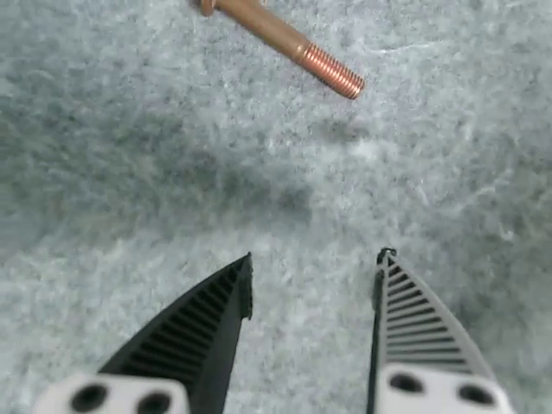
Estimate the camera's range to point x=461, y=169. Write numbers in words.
seventeen centimetres
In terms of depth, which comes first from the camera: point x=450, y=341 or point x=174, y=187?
point x=450, y=341
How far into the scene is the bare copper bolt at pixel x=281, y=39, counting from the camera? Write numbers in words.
fifteen centimetres
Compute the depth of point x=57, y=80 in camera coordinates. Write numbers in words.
fifteen centimetres
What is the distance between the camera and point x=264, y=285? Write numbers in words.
sixteen centimetres
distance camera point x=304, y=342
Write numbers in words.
sixteen centimetres
